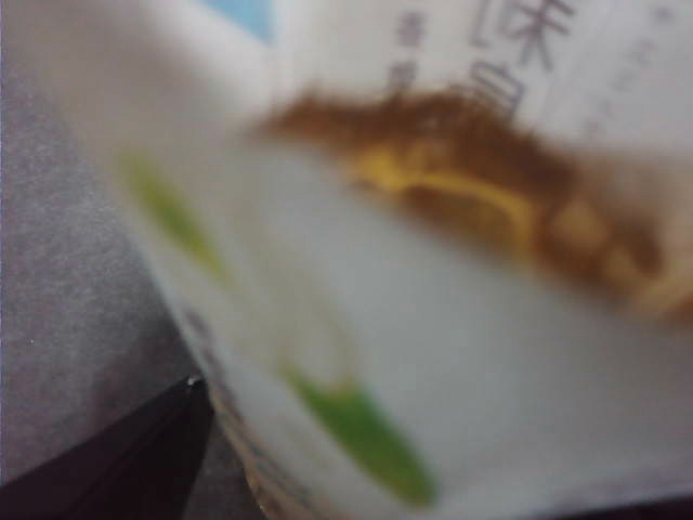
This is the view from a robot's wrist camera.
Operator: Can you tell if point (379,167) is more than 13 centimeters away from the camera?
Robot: yep
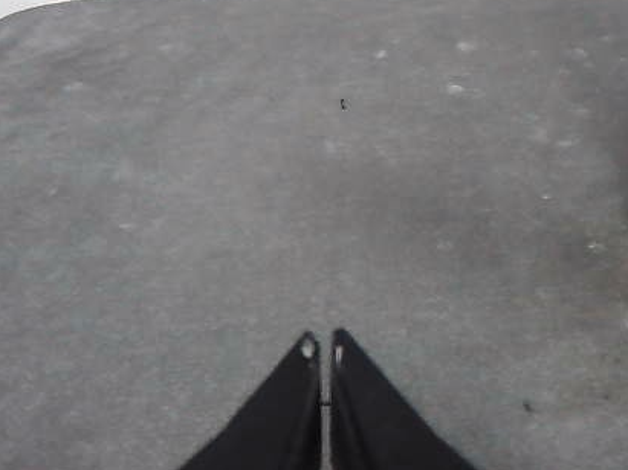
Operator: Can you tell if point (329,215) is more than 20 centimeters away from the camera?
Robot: yep
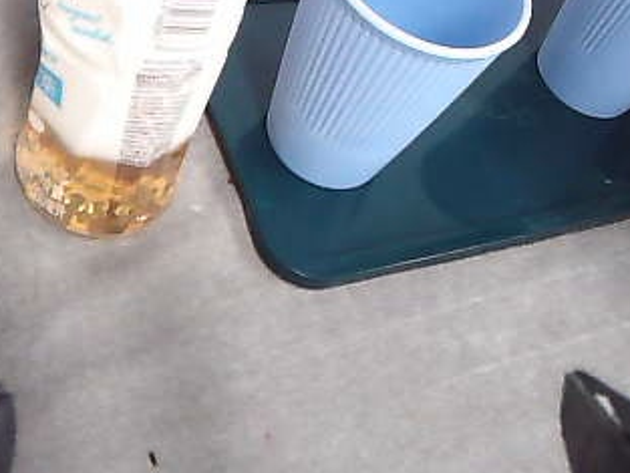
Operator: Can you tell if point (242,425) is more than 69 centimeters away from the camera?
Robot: nope
